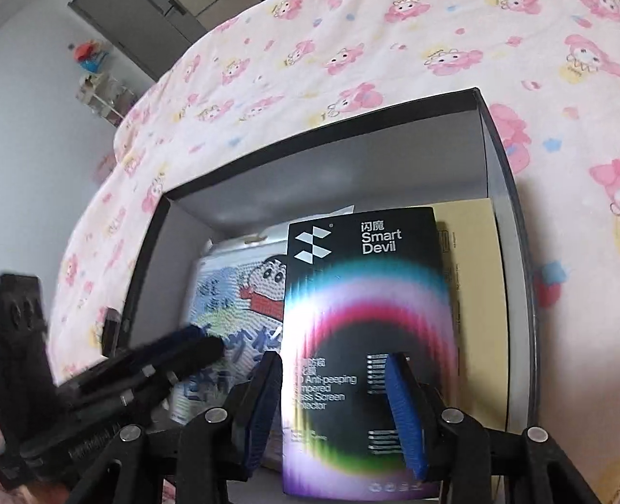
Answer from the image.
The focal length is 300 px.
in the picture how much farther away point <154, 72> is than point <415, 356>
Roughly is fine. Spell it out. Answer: two hundred centimetres
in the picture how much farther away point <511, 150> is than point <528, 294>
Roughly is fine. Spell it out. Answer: eleven centimetres
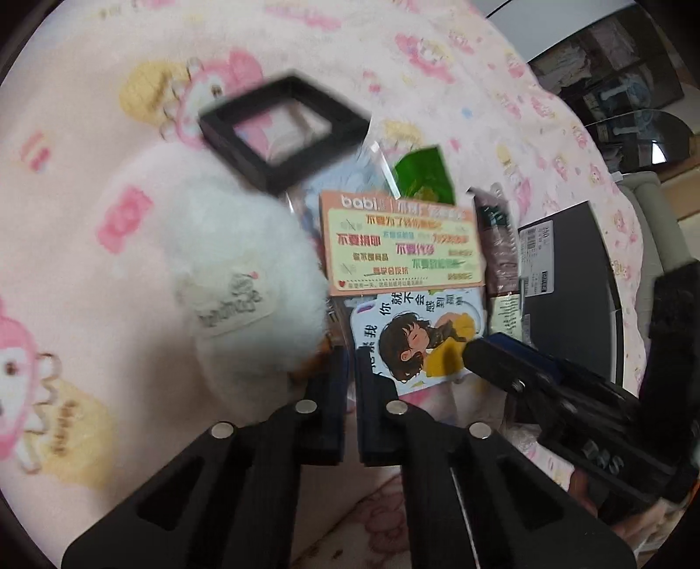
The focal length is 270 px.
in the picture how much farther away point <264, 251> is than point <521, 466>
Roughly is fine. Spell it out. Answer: four centimetres
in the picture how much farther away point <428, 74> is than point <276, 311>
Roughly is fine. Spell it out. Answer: fourteen centimetres
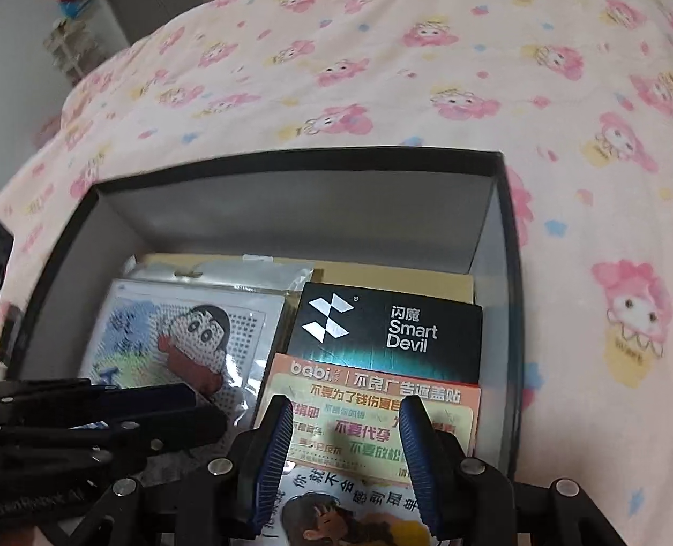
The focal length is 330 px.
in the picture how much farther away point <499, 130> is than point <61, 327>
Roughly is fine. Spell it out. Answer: ten centimetres
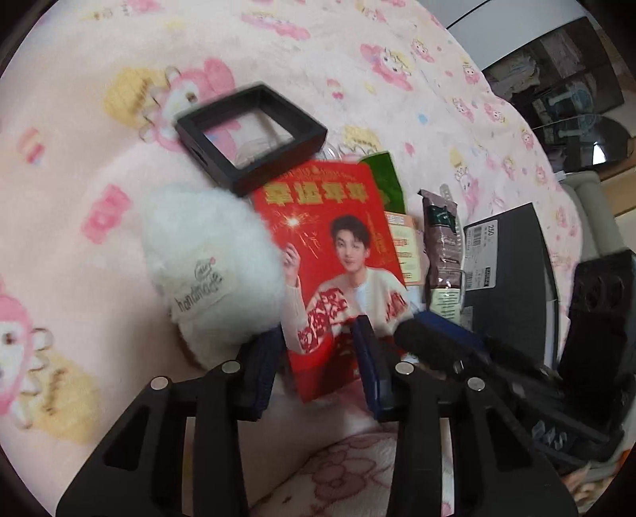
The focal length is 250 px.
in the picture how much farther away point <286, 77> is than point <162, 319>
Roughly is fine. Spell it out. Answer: six centimetres
